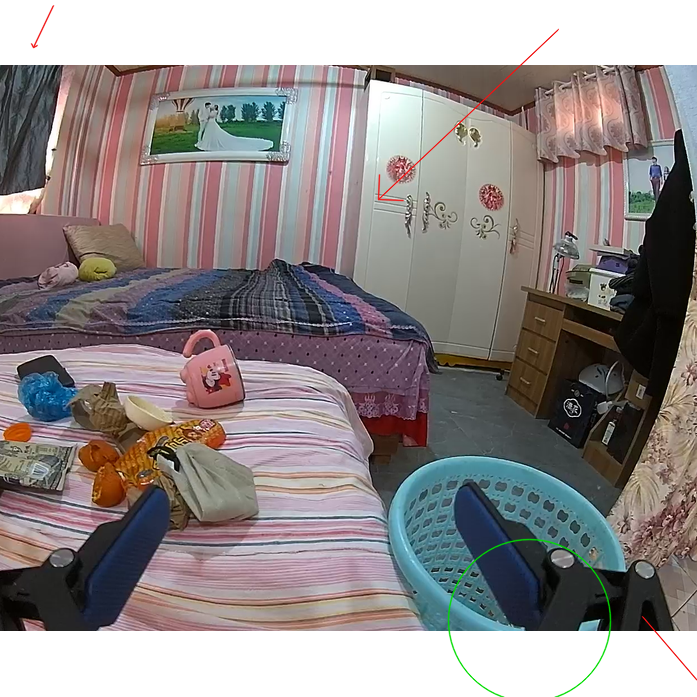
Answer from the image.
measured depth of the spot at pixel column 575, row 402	1.61 m.
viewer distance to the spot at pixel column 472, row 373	2.57 m.
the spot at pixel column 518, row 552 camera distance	0.07 m.
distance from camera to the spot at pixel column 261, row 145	2.56 m.
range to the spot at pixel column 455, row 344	2.67 m.
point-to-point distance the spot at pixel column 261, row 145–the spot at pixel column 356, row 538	3.08 m.
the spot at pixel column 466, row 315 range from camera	2.61 m.
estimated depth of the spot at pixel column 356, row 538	0.24 m.
